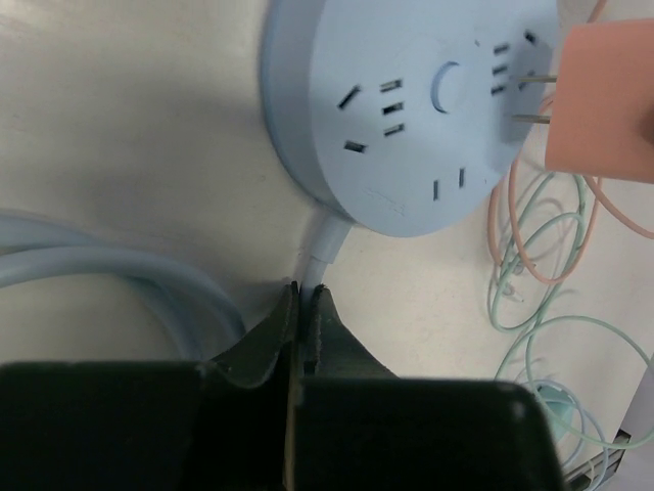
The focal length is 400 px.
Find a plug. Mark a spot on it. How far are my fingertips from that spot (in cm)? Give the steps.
Where the fingertips would meet: at (309, 295), depth ~ 14.9 cm
Plug: at (603, 97), depth ~ 10.7 cm
Ahead = object depth - fingertip depth = 10.7 - 14.9 = -4.2 cm
Right of the fingertips ~ 8.1 cm
Down from the fingertips ~ -5.8 cm
Straight-line distance = sqrt(ahead**2 + right**2 + down**2) = sqrt((-4.2)**2 + 8.1**2 + (-5.8)**2) = 10.8 cm
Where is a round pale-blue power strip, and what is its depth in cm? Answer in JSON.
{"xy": [409, 102], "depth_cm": 11.7}
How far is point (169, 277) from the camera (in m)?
0.118
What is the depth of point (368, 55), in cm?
10.5
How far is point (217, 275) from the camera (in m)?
0.133
